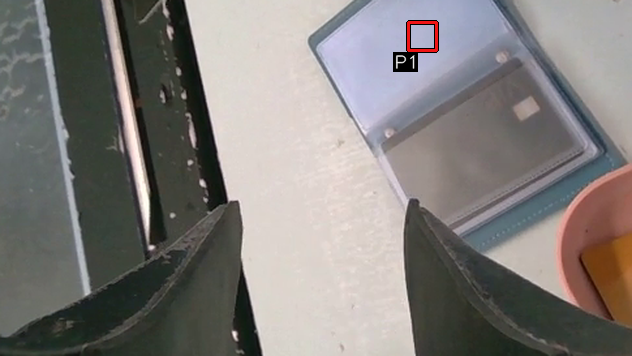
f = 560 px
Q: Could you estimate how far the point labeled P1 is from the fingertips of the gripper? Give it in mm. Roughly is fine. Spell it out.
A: one hundred eighty-one millimetres
